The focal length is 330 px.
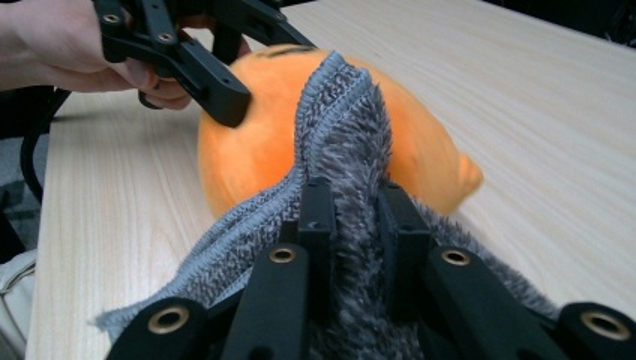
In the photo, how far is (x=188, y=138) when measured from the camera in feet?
0.918

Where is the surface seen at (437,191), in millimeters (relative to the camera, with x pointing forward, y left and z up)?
(151, -56, -5)

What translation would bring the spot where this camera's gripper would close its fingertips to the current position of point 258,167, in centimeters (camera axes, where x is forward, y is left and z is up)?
(2.3, 3.3, 1.4)

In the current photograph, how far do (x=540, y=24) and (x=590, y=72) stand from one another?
0.138 metres

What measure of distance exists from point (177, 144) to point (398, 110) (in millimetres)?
200

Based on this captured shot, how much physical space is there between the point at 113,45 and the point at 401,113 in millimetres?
143

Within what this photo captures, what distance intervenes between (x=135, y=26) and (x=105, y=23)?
18 millimetres

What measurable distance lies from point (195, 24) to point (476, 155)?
229 millimetres

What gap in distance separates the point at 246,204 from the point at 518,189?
0.670 ft

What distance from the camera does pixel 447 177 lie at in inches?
6.11

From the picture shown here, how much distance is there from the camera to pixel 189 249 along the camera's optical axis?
0.199 meters

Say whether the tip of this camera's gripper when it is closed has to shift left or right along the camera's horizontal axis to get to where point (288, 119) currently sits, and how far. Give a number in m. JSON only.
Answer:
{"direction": "left", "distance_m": 0.021}

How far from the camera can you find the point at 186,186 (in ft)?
0.780

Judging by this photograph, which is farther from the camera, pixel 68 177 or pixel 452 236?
pixel 68 177

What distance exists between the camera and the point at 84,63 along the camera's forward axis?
21.2cm

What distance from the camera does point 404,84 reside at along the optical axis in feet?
1.095

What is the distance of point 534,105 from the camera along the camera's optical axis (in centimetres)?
29.9

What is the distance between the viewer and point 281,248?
0.071 m

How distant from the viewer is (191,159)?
259 mm

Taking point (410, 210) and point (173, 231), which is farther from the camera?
point (173, 231)

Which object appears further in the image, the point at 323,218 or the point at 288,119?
the point at 288,119

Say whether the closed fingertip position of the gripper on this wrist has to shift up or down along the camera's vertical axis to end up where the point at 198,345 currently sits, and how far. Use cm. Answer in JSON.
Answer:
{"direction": "down", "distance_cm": 2.0}

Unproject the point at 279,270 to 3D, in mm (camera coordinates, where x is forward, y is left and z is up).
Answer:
(64, 7, -18)

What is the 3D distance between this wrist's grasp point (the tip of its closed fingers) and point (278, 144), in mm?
42

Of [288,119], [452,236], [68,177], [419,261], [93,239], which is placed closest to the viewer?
[419,261]

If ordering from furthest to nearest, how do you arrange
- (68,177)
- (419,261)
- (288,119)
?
1. (68,177)
2. (288,119)
3. (419,261)

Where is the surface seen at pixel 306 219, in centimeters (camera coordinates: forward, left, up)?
(7.5, 0.2, -0.9)
